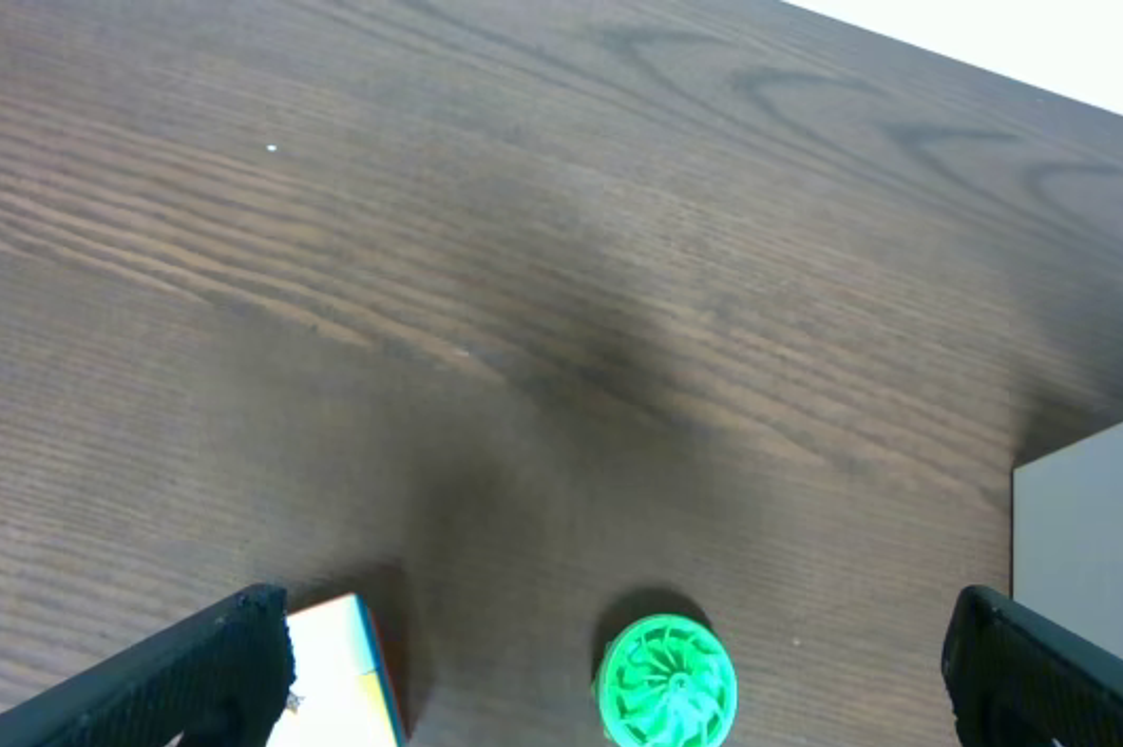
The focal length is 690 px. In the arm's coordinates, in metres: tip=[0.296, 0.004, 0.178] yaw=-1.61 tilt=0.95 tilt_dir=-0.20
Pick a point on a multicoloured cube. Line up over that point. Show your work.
Multicoloured cube: pixel (343, 674)
Where the gripper would land: (496, 692)
Error right in the picture ≈ -0.050 m
Error up in the picture ≈ 0.002 m
Picture right, in the arm's axes = (cos(yaw), sin(yaw)) = (cos(-1.61), sin(-1.61)) = (-0.039, -0.999)
Picture up, in the arm's axes = (-sin(yaw), cos(yaw)) = (0.999, -0.039)
Move = error right · picture right + error up · picture up = -0.050 · (-0.039, -0.999) + 0.002 · (0.999, -0.039) = (0.004, 0.050) m
Goal = tip + move = (0.296, 0.004) + (0.004, 0.050) = (0.300, 0.054) m
Distance to move = √(0.004² + 0.050²) = 0.050 m
Already lined up (within 0.02 m)? 0.050 ≥ 0.02, so no
